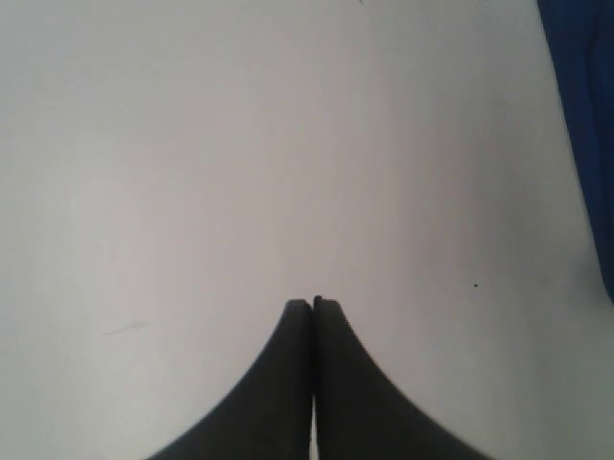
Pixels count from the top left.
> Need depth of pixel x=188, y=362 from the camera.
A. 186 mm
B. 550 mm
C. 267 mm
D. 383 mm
C
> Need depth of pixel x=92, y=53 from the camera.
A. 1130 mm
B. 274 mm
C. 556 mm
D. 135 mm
B
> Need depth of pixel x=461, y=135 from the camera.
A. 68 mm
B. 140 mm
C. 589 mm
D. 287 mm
D
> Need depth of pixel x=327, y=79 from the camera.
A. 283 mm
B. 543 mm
A
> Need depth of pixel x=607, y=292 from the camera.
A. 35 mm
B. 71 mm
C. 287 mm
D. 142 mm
C
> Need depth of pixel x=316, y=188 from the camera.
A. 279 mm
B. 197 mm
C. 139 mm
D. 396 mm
A
